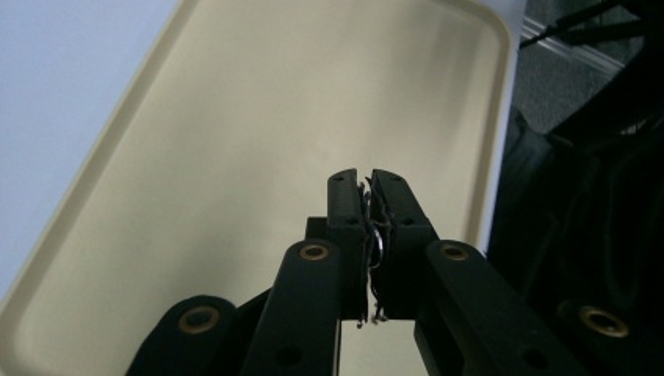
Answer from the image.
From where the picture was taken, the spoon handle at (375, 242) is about 3.3 inches away.
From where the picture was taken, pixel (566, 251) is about 11.1 inches away.
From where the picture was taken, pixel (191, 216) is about 8.8 inches away.
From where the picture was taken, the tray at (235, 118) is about 9.7 inches away.
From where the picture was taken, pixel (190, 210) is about 8.8 inches away.
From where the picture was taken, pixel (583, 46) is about 49.7 inches away.
